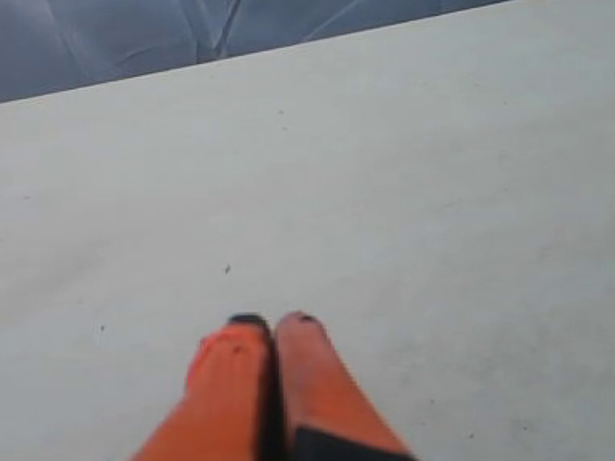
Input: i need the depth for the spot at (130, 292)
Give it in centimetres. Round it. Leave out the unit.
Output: 50
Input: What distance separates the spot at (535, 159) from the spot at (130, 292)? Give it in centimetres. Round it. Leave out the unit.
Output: 30
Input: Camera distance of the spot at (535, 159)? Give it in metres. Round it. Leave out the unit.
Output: 0.57
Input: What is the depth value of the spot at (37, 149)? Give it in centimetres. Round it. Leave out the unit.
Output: 59
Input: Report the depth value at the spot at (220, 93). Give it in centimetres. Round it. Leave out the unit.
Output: 63
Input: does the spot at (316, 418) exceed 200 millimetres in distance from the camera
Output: No
